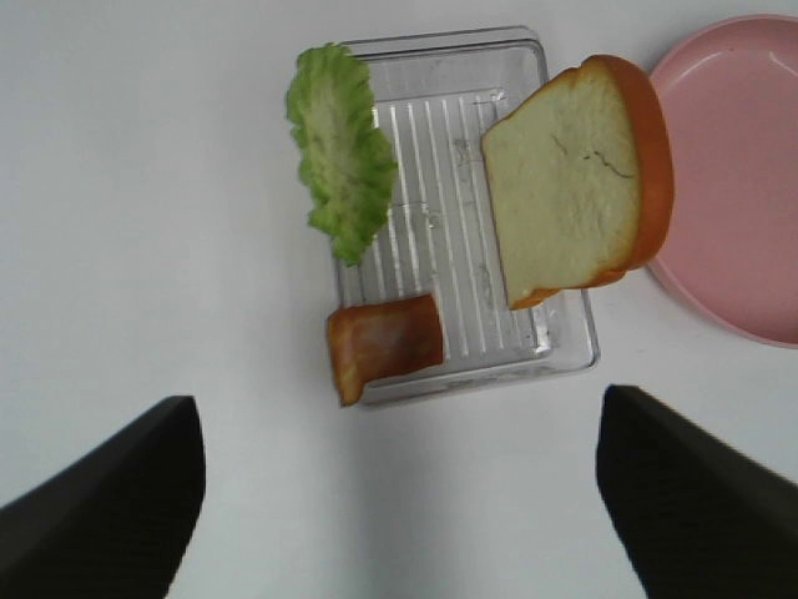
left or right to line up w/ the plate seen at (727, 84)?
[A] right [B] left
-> [A]
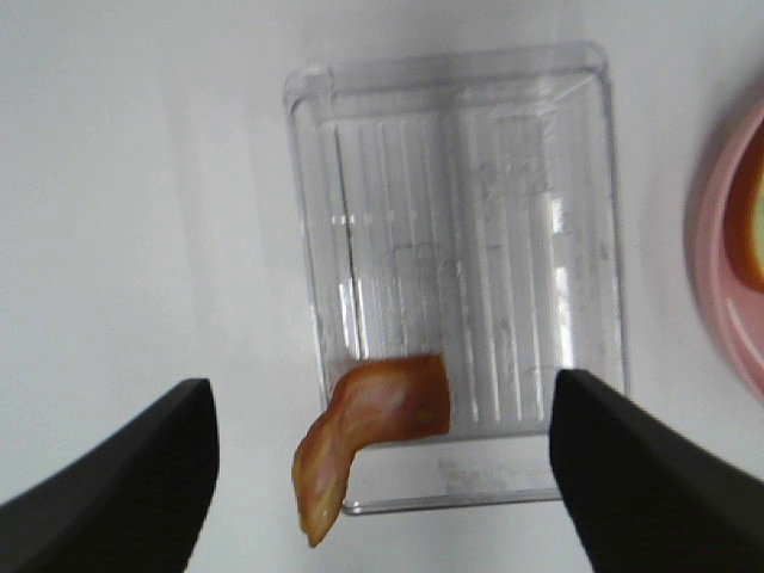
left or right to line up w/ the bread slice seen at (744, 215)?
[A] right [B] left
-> [A]
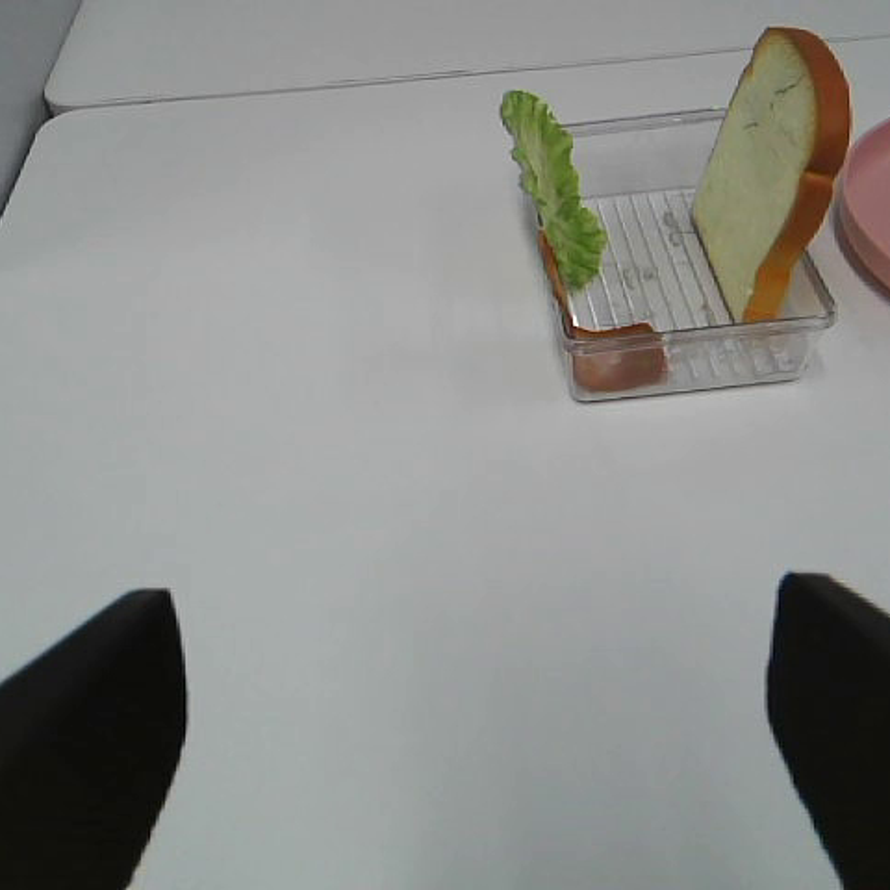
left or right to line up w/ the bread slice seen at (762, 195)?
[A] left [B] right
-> [B]
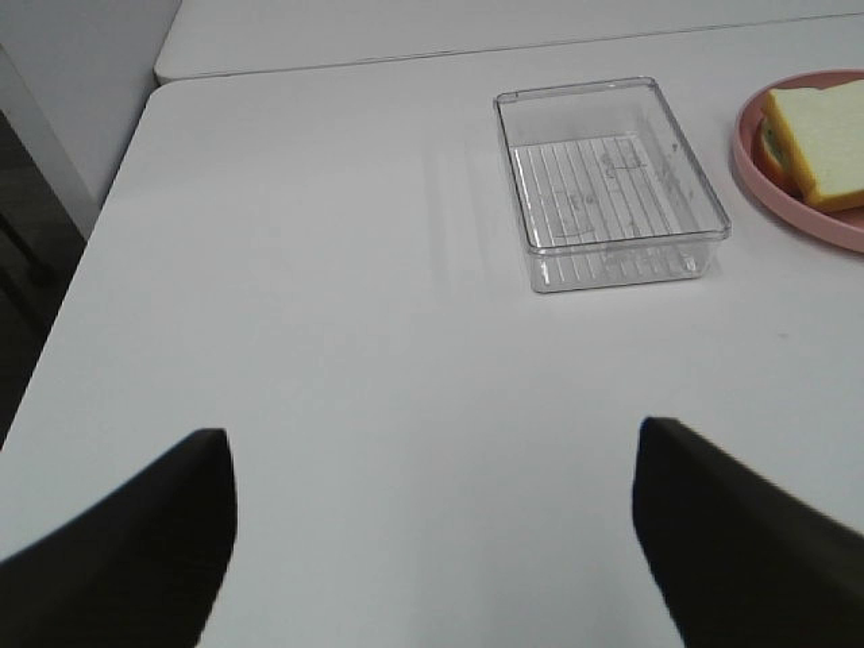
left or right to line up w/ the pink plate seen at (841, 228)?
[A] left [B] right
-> [B]
